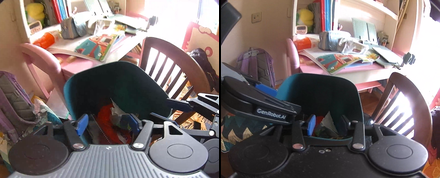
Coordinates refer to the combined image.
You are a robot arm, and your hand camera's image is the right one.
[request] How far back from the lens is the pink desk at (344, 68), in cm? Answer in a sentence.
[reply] The distance between the lens and the pink desk at (344, 68) is 40.6 cm.
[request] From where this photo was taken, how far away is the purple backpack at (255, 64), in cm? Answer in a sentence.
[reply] The purple backpack at (255, 64) appears at a camera distance of 58.0 cm.
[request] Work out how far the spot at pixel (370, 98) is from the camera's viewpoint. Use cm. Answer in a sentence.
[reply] Along the camera's viewing axis, the spot at pixel (370, 98) is 140.8 cm out.
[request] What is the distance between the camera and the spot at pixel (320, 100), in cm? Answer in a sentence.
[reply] Along the camera's viewing axis, the spot at pixel (320, 100) is 39.1 cm out.
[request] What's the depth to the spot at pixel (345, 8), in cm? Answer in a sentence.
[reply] Along the camera's viewing axis, the spot at pixel (345, 8) is 67.8 cm out.
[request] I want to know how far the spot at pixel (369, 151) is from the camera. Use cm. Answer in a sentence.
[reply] Measured from the camera, the spot at pixel (369, 151) is 5.0 cm away.
